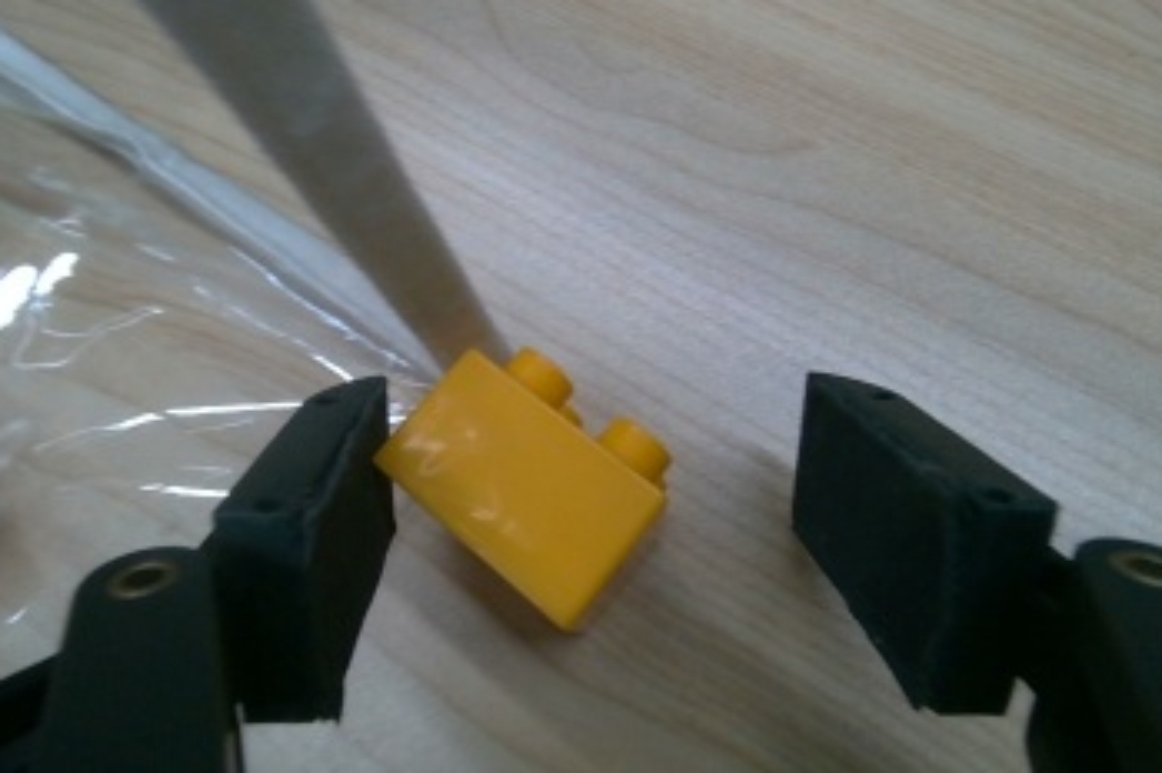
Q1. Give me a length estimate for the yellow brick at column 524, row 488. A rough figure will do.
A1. Estimated 1 in.

